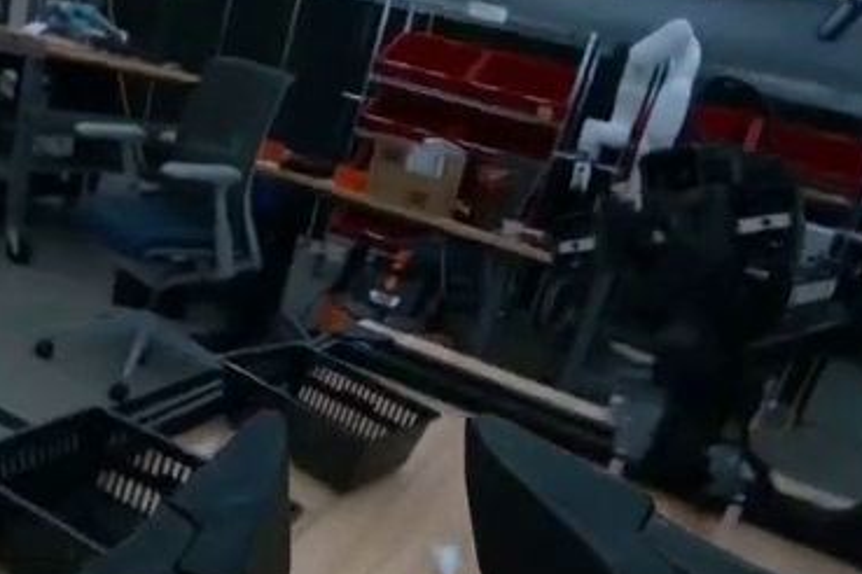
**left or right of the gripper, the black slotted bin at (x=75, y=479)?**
Left.

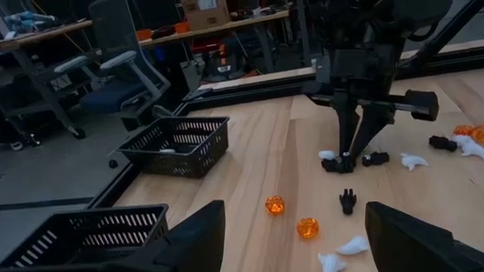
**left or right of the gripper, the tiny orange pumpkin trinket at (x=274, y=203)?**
Left.

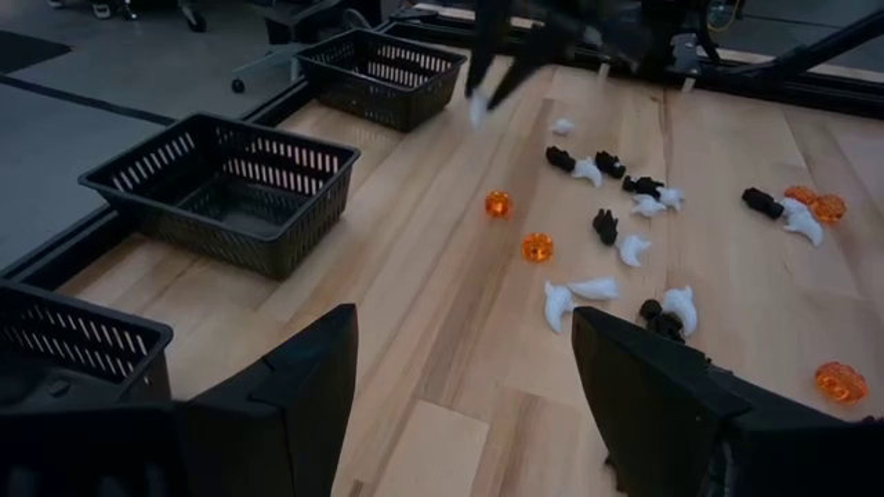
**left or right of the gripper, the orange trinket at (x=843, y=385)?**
Right.

